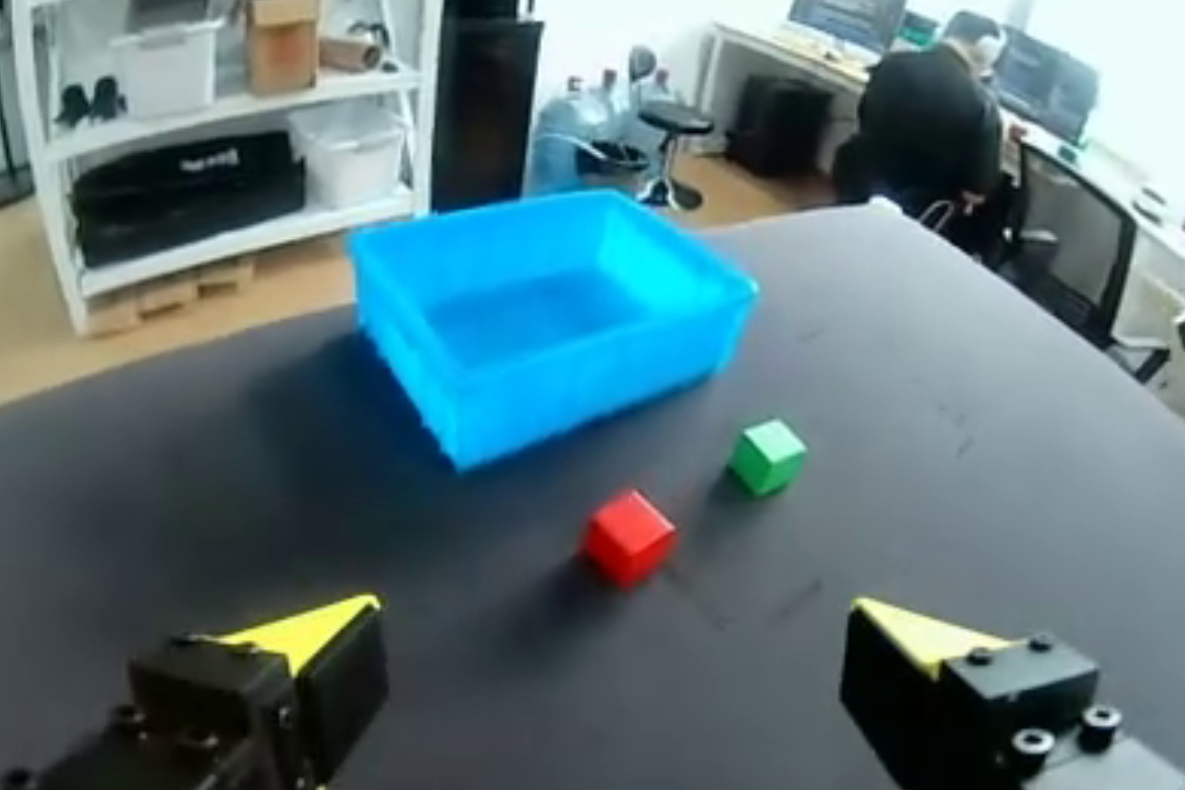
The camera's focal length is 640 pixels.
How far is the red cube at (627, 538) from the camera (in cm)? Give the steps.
Actual span ~ 3.9 cm
Edge pixels: (600, 566), (655, 510)
Span in the image = sqrt((655 - 600)**2 + (566 - 510)**2) = 78 px
Depth = focal length * actual span / span in the image = 640 * 3.9 / 78 = 32.0 cm
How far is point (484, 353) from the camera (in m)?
0.42
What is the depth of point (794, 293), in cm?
57.8
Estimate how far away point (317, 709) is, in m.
0.08
